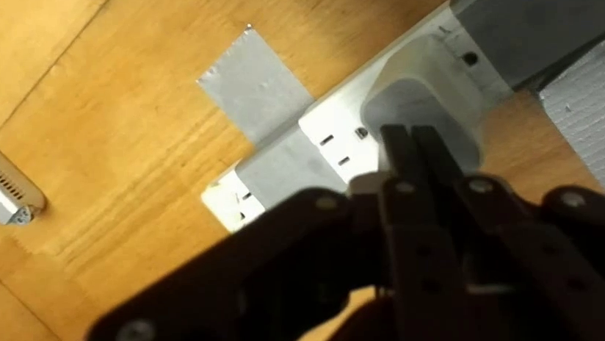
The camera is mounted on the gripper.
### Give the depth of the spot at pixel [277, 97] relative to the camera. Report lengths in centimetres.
27.6

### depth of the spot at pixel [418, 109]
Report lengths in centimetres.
17.3

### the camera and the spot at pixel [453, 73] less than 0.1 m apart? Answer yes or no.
no

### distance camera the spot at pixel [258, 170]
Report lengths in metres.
0.268

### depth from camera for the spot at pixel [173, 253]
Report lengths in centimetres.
36.1

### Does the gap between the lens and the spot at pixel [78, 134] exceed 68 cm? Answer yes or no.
no

